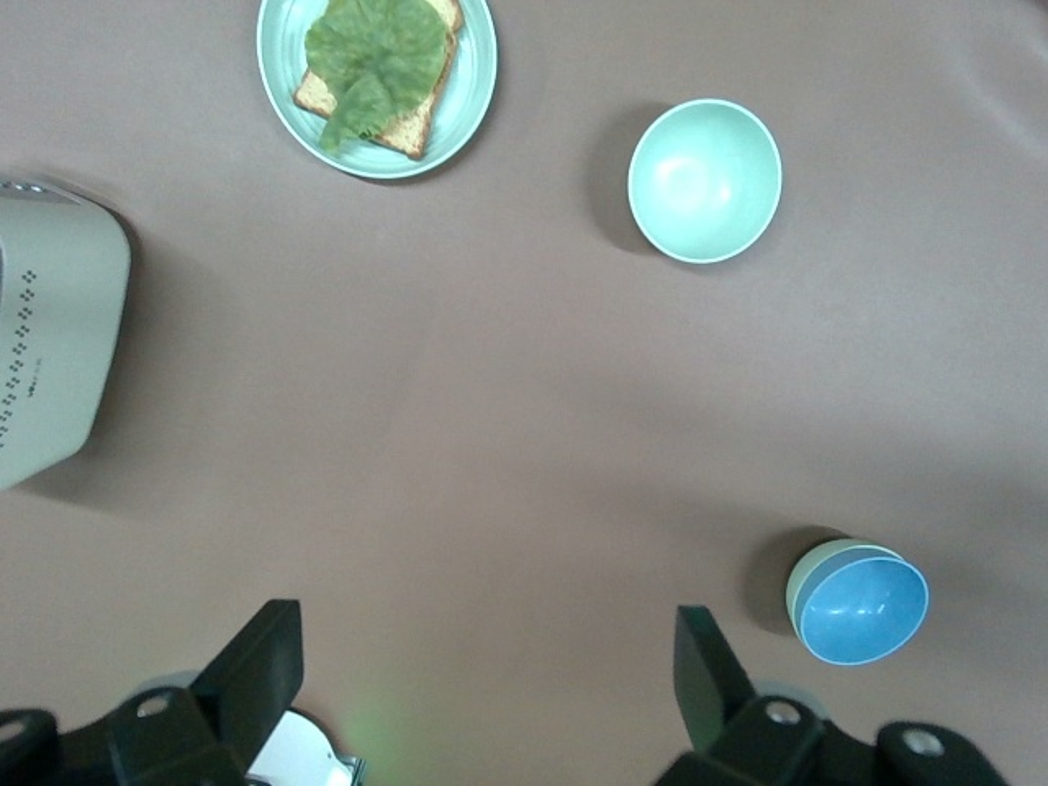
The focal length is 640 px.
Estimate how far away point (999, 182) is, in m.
0.615
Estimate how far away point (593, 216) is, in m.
0.597
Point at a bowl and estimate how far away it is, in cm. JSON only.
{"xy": [704, 184], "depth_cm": 58.2}
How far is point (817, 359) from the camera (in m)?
0.644
